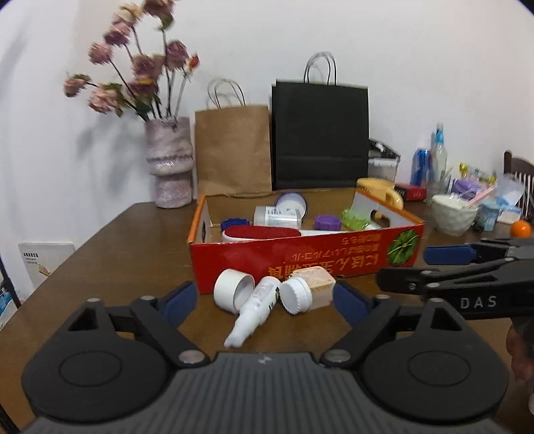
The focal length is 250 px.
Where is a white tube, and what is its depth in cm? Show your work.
Location: (255, 310)
Endpoints: (242, 306), (264, 322)
Size in pixels = √((264 - 242)² + (322 - 306)²) = 27 px
Actual size ≈ 2.7 cm
Depth = focal length · actual size / size in pixels = 250 · 2.7 / 27 = 25.0 cm
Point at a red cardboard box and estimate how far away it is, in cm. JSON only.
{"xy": [300, 264], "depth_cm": 29.5}
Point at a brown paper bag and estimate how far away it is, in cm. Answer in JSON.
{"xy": [234, 150], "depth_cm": 63.3}
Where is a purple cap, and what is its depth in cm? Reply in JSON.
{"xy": [328, 223], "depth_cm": 46.0}
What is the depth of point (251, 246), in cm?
27.5
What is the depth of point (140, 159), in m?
0.684
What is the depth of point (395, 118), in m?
0.686
